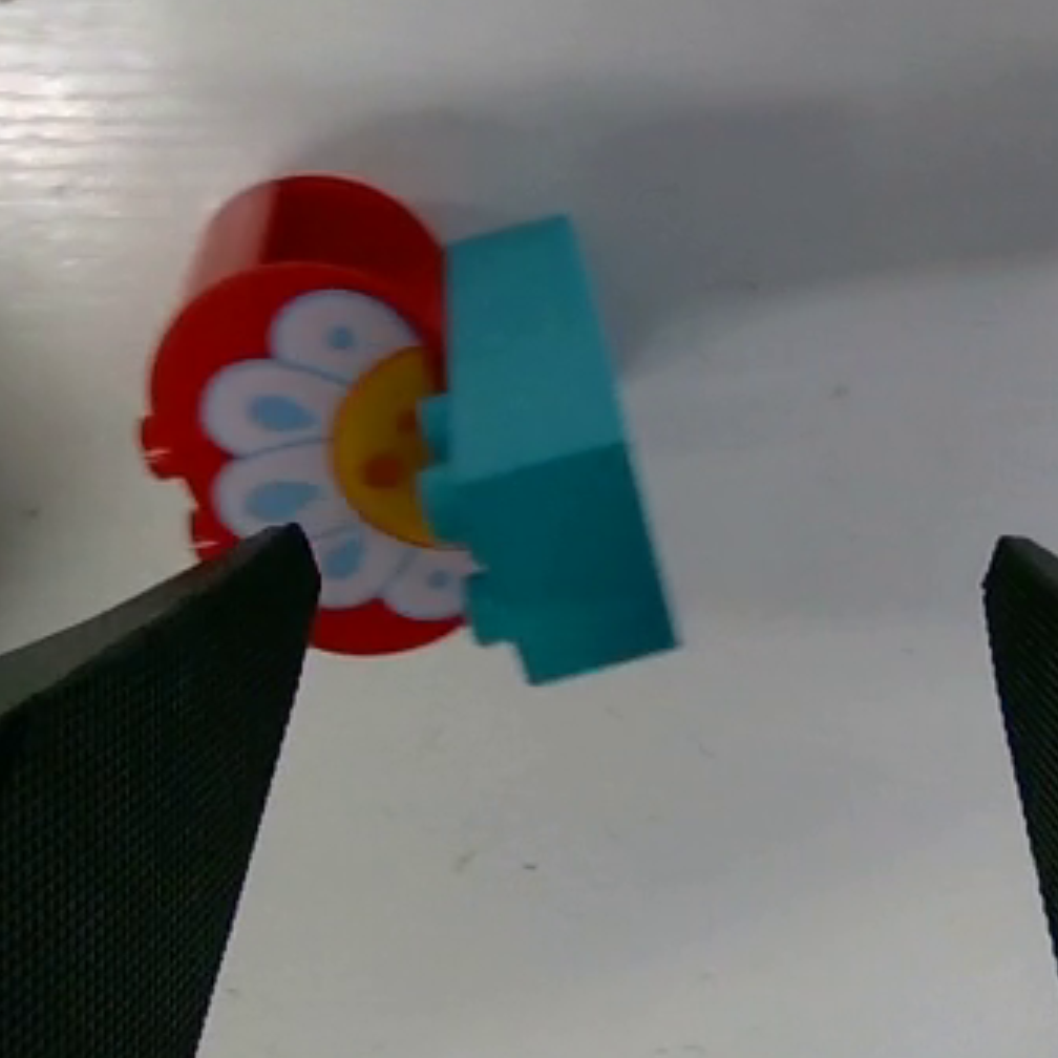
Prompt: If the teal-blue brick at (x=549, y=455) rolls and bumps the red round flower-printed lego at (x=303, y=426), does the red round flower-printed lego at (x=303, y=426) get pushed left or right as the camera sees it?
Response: Left.

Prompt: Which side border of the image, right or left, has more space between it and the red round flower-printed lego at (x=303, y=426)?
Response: Right.

